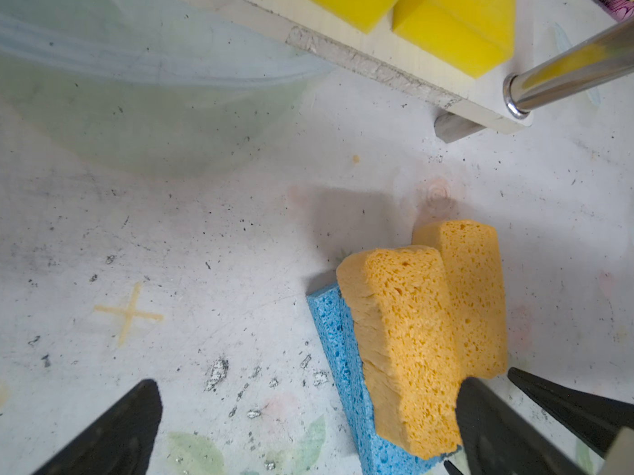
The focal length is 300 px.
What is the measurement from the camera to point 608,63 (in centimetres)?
17.2

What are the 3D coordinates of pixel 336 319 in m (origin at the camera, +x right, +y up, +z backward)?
(0.012, -0.049, -0.202)

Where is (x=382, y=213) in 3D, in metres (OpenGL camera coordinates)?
(0.052, 0.019, -0.245)

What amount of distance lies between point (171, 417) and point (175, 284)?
0.069 m

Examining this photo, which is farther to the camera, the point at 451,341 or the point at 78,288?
the point at 451,341

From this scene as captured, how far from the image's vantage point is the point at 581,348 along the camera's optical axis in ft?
1.156

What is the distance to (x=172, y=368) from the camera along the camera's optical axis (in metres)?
0.176

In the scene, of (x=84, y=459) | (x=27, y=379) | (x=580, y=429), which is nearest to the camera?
(x=84, y=459)

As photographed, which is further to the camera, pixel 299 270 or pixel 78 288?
pixel 299 270

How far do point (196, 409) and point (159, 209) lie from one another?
111 mm

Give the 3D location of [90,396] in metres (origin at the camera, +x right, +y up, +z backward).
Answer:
(-0.117, -0.076, -0.159)

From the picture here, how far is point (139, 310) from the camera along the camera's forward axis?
0.557 ft

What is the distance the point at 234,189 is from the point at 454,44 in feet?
0.512

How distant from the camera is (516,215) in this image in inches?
12.50

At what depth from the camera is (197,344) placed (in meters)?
0.182

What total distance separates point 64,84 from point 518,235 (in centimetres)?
38.4

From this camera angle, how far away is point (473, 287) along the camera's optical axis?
23.6 centimetres

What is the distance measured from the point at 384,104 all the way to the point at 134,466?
25.6cm

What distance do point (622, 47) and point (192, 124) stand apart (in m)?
0.247

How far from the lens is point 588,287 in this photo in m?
0.366

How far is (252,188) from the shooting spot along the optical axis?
0.200 m

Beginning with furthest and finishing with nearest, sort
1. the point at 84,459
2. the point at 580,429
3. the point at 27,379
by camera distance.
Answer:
the point at 580,429
the point at 27,379
the point at 84,459
